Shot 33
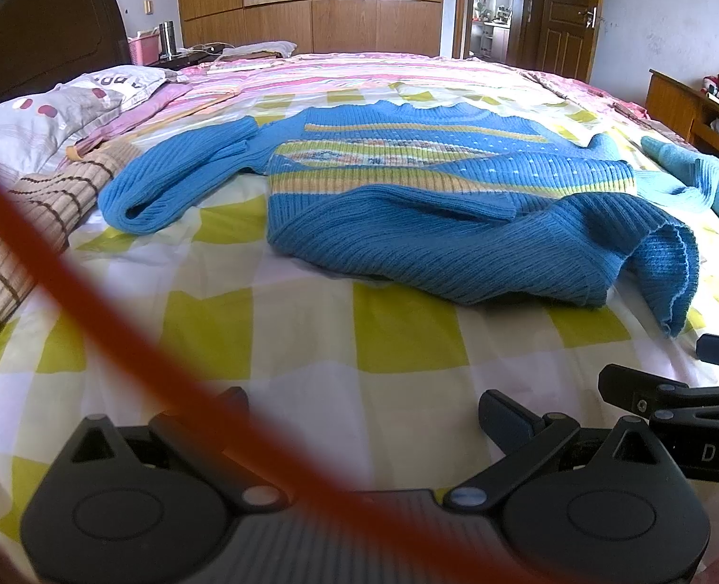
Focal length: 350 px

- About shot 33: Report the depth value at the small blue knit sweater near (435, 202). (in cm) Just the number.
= 20
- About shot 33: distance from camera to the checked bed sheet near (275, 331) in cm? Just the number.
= 17
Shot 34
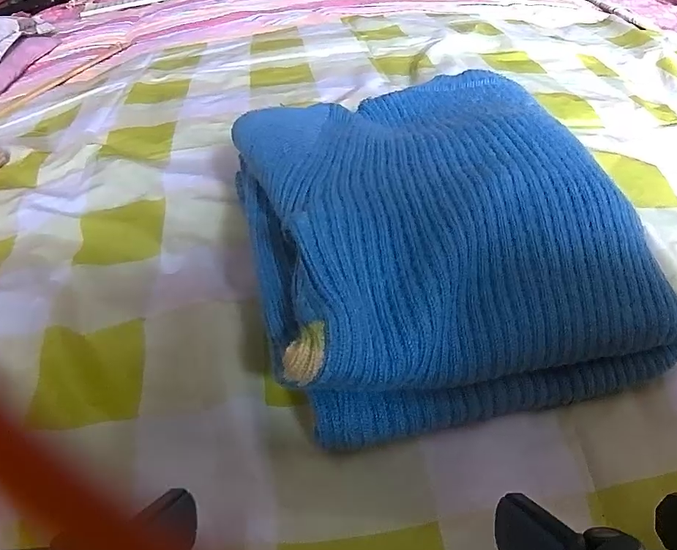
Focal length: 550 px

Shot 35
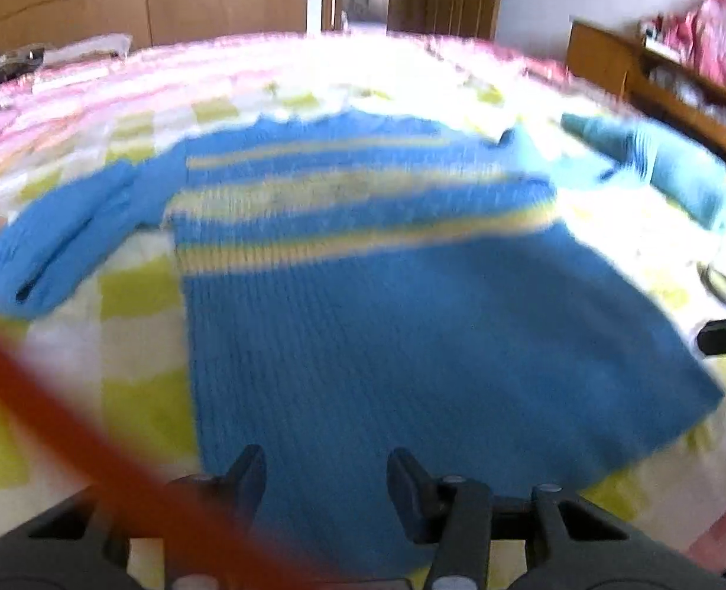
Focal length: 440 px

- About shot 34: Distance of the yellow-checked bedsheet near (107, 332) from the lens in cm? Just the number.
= 24
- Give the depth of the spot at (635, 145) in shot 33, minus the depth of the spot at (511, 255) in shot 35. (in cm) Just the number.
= 16
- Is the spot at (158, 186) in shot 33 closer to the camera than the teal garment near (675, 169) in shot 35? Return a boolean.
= True
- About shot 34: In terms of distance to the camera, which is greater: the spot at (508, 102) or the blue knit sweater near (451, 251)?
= spot at (508, 102)
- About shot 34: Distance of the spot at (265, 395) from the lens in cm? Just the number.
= 21
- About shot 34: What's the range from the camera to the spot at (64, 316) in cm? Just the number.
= 25
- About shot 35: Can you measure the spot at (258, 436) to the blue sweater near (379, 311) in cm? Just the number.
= 11
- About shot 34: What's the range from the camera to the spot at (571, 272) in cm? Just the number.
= 19
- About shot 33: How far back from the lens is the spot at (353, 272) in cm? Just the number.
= 20
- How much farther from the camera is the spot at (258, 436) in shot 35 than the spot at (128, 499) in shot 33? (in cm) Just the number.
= 15
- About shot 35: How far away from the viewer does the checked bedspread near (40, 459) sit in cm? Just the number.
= 17
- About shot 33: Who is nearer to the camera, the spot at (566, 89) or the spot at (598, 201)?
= spot at (598, 201)
